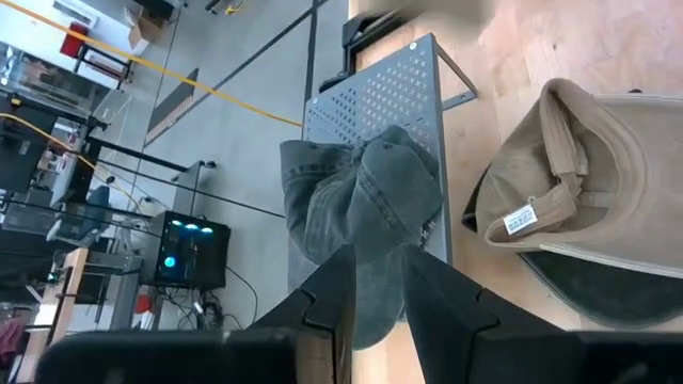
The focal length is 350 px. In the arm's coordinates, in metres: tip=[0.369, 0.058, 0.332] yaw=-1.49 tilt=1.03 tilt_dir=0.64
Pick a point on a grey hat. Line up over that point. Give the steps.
Grey hat: at (363, 213)
Spot straight below the gripper: (582, 329)
Gap right in the picture ~ -0.107 m
Gap up in the picture ~ 0.089 m
Picture right, in the arm's axes = (cos(yaw), sin(yaw)) = (cos(-1.49), sin(-1.49)) = (0.081, -0.997)
Picture up, in the arm's axes = (-sin(yaw), cos(yaw)) = (0.997, 0.081)
Move = gap right * picture right + gap up * picture up = -0.107 * (0.081, -0.997) + 0.089 * (0.997, 0.081) = (0.080, 0.114) m
New position = tip + move = (0.369, 0.058) + (0.080, 0.114) = (0.449, 0.172) m
Distance to move = sqrt(0.080**2 + 0.114**2) = 0.139 m
Lined up before moving (within 0.02 m)? 0.139 >= 0.02, so no
